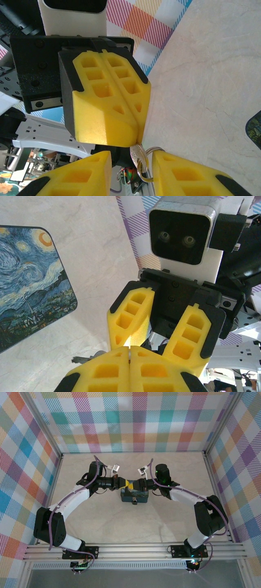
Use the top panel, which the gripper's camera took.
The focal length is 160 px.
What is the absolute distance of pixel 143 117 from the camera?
0.278 ft

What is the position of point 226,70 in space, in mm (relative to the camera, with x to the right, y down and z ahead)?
(196, -57, 317)

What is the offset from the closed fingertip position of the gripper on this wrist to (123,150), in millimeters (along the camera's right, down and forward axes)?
(-16, 123, 390)

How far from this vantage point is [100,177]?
0.213 feet

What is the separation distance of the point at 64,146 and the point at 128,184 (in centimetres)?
22.5

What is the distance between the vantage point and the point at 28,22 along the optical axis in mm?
157

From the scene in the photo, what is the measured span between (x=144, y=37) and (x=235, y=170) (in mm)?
536

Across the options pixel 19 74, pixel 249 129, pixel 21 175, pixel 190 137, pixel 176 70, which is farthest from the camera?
pixel 21 175

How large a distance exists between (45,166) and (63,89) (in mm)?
4138

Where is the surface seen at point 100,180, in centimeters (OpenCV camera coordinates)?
(-1.2, 3.3, 6.6)

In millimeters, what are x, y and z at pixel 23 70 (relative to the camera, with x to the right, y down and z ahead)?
(-74, -20, 111)

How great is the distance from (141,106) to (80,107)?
33 mm

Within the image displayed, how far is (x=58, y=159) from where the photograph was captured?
3.47 meters

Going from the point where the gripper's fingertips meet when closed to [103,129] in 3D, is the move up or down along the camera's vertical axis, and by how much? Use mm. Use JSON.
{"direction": "up", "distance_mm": 19}

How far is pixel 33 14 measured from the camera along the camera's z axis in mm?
156

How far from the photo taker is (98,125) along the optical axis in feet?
0.28

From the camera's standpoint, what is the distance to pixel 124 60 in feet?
0.37

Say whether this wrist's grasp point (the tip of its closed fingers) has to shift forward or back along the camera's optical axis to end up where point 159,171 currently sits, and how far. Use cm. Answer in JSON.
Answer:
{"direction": "back", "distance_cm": 2.2}

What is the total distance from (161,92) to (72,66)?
44.1 centimetres

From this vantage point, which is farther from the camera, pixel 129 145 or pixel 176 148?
pixel 176 148

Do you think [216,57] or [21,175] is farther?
[21,175]

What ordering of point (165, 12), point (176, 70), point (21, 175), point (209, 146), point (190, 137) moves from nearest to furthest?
point (209, 146), point (190, 137), point (176, 70), point (165, 12), point (21, 175)

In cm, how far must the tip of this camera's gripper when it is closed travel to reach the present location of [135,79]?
4.9

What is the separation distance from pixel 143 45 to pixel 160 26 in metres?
0.10

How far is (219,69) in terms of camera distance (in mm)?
334

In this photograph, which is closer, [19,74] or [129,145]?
[129,145]

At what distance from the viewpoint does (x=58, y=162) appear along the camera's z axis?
345.0 cm
